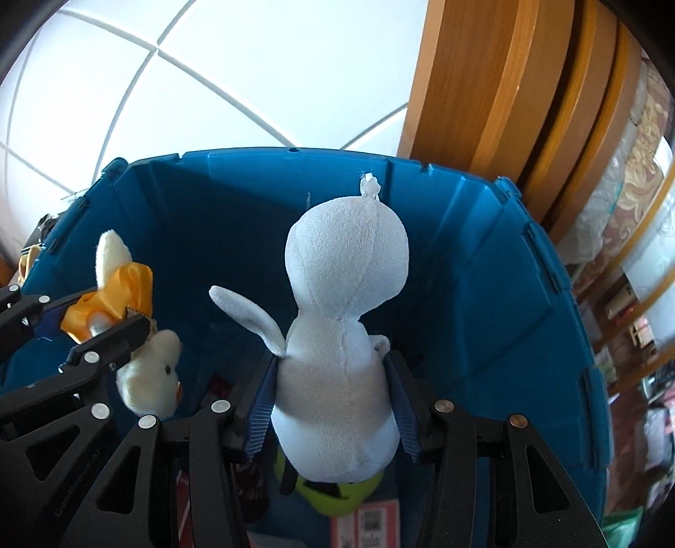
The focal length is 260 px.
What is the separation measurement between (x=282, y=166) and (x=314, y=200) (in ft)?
0.144

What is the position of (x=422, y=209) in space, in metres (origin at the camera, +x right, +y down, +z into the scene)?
(0.082, -0.071, 0.229)

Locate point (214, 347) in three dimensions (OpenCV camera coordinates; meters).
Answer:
(-0.172, 0.090, 0.335)

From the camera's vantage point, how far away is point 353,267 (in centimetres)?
10.5

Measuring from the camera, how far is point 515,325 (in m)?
0.158

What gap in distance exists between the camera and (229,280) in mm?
313

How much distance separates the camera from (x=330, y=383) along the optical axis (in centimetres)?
9.5

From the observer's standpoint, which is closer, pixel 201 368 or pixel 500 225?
pixel 500 225

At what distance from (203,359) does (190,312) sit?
0.241 feet

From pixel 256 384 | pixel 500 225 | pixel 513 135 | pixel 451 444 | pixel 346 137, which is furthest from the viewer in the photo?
pixel 346 137

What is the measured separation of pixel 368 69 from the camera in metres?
0.331

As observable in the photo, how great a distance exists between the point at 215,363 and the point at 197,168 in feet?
0.833

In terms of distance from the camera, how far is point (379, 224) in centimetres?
10.7

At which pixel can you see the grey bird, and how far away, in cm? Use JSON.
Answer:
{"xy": [341, 337], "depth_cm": 10.3}

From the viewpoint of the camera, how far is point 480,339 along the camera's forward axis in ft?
0.662

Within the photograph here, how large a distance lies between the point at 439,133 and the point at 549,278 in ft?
0.994

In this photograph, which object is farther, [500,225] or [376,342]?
[500,225]

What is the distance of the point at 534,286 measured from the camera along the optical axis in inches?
5.58
